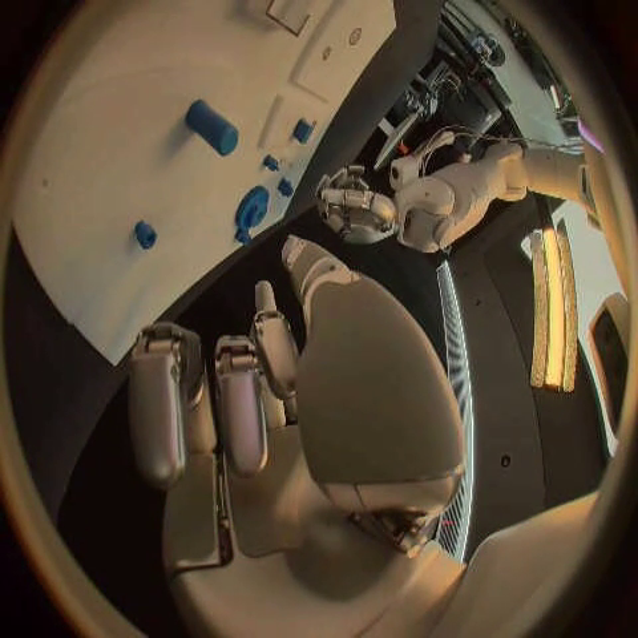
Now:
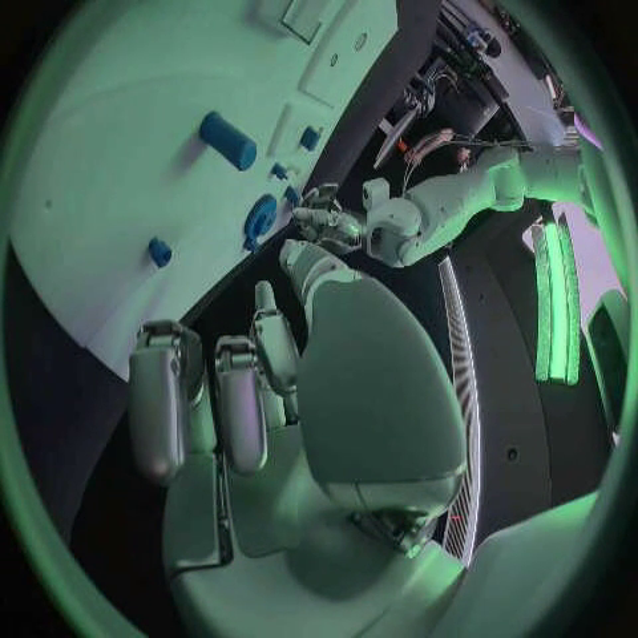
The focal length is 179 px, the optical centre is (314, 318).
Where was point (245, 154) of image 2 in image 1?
[225, 139]
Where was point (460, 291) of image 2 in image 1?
[457, 297]
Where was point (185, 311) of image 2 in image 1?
[175, 298]
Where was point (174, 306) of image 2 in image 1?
[164, 292]
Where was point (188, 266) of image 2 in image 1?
[176, 253]
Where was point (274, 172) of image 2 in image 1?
[265, 163]
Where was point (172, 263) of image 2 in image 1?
[159, 248]
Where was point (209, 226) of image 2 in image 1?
[198, 214]
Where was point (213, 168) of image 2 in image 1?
[200, 155]
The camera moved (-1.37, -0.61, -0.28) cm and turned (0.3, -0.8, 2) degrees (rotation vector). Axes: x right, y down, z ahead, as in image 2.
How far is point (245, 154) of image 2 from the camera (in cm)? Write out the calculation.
Match in image 1: (225, 139)
Lens distortion: too large to triangulate
Depth ~ 7.8 cm
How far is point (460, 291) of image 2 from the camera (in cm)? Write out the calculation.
Match in image 1: (457, 297)
Lens distortion: too large to triangulate
Depth ~ 170.5 cm
